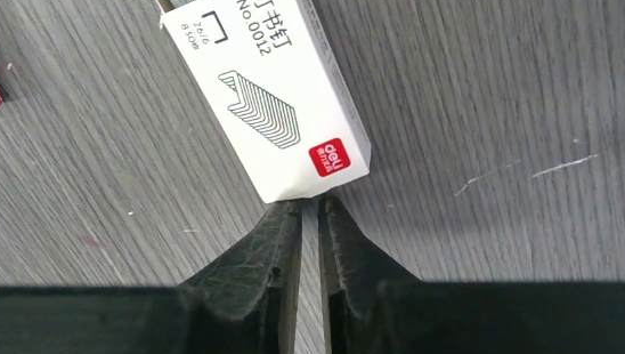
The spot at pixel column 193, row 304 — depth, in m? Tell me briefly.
Estimated at 0.041m.
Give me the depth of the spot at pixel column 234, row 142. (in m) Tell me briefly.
I'd estimate 0.121m.
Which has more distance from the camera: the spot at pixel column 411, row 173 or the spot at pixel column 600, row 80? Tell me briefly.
The spot at pixel column 411, row 173 is the more distant one.
